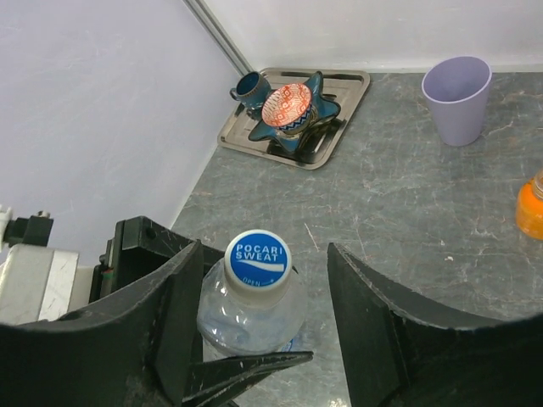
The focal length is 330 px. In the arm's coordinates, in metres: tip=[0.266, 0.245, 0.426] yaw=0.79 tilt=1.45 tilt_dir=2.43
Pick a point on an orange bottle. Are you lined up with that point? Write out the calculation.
Orange bottle: pixel (530, 195)
Where the gripper would land if lowered straight down: (265, 250)
Error right in the image ≈ 0.181 m
Error up in the image ≈ 0.154 m
Image right, in the arm's axes = (cos(yaw), sin(yaw)) = (cos(0.79), sin(0.79)) = (0.704, 0.710)
Image up, in the arm's axes = (-sin(yaw), cos(yaw)) = (-0.710, 0.704)
Move = error right × image right + error up × image up = 0.181 × (0.704, 0.710) + 0.154 × (-0.710, 0.704) = (0.018, 0.237) m
Goal = tip + move = (0.266, 0.245) + (0.018, 0.237) = (0.284, 0.482) m
Length of the move = √(0.018² + 0.237²) = 0.238 m
Lined up (within 0.02 m)? 0.238 ≥ 0.02, so no
